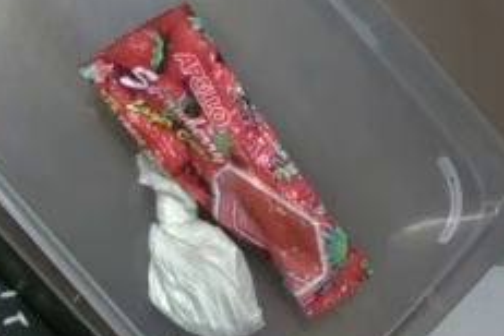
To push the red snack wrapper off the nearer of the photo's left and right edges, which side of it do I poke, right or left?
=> right
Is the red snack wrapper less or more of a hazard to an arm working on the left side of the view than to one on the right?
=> more
